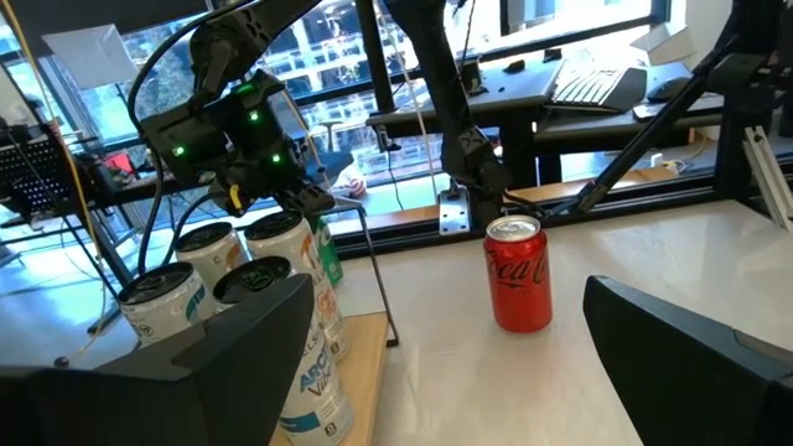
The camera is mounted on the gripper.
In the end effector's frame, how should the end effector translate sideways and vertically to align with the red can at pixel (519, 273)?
11 cm to the right, 13 cm down
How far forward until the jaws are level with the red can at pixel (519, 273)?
approx. 27 cm
